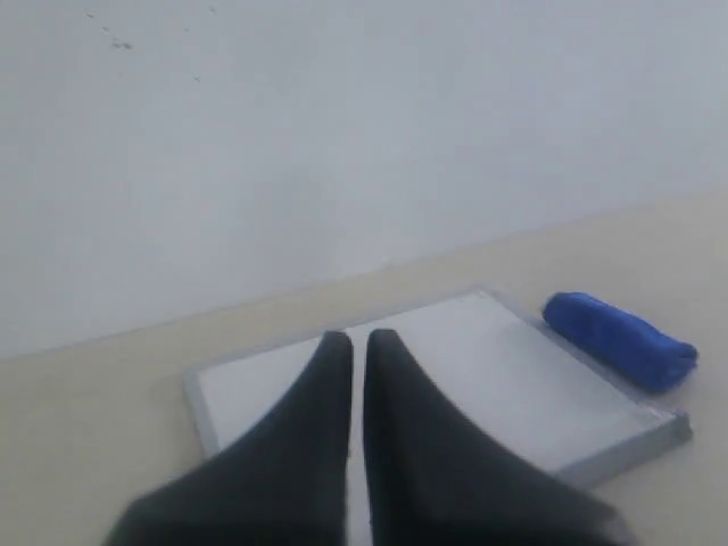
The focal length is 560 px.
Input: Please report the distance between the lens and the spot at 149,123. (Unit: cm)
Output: 60.0
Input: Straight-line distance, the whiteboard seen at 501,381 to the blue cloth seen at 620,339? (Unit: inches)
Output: 5.2
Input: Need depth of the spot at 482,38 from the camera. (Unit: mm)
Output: 713
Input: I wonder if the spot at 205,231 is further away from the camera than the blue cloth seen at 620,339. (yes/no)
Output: Yes.
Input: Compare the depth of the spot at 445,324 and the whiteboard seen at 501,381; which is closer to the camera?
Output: whiteboard seen at 501,381
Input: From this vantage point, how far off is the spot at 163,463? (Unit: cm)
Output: 49.8
